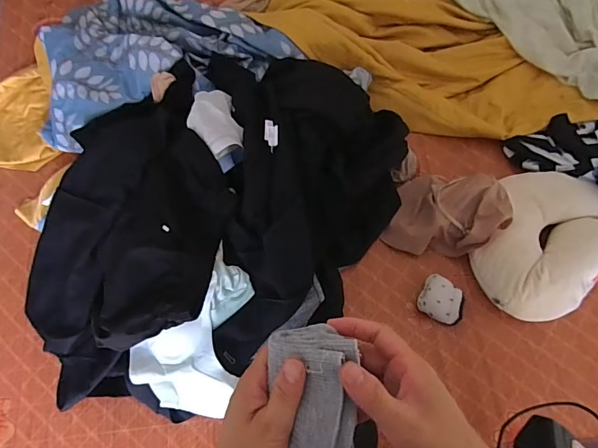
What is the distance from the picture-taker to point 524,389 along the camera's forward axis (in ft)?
2.396

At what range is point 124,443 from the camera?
0.691 m

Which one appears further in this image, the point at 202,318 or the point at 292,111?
the point at 292,111

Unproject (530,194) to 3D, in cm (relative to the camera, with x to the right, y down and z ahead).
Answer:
(47.1, -5.9, 82.8)

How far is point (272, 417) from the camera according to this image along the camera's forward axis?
271 mm

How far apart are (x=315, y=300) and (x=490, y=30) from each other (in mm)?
776

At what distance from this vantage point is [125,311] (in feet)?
1.969

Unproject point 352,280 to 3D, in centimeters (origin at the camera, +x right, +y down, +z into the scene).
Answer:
(10.8, 11.4, 80.9)

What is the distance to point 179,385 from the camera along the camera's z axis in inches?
27.46

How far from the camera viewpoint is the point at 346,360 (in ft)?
0.872

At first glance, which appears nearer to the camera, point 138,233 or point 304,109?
point 138,233

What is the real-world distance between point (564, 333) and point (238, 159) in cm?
69.8

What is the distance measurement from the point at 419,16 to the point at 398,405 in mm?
948

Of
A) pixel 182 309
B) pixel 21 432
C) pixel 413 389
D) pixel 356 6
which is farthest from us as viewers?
pixel 356 6

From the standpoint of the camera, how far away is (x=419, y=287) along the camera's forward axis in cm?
80.4

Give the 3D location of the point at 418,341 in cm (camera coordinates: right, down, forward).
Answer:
(22.7, 22.6, 76.9)

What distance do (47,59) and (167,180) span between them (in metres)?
0.455

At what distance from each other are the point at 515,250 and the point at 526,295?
8.3 cm

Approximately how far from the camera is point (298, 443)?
27.8 cm

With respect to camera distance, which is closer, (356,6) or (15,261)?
(15,261)

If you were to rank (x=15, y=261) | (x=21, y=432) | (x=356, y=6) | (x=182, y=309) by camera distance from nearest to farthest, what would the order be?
(x=182, y=309)
(x=21, y=432)
(x=15, y=261)
(x=356, y=6)

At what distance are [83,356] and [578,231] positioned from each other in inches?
36.94

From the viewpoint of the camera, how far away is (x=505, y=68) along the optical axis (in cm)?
95.7
